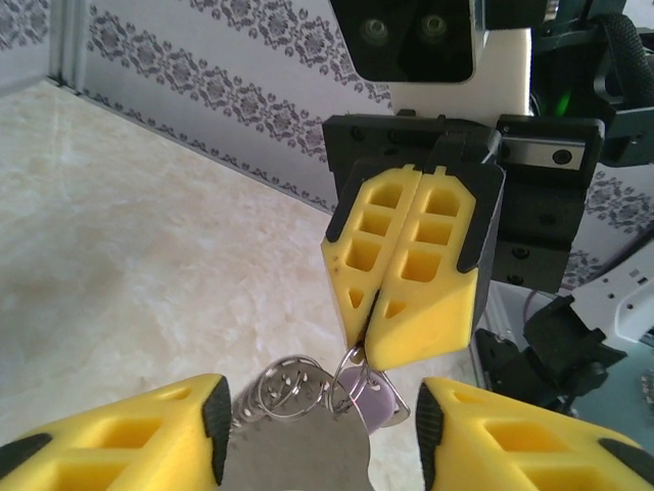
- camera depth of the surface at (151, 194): 50.5 centimetres
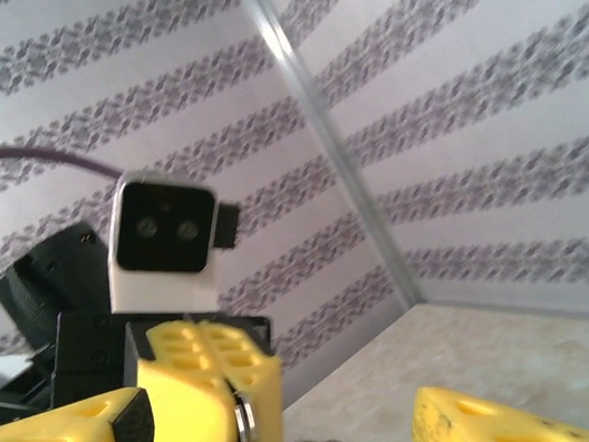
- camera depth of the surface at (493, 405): 7.9 centimetres
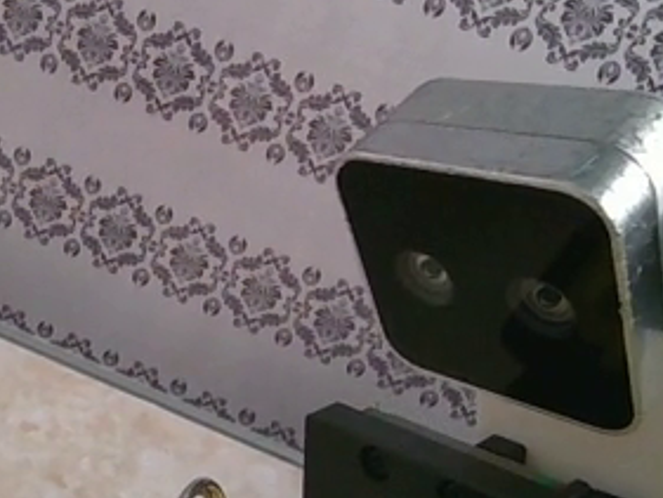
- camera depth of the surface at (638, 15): 62.3 centimetres
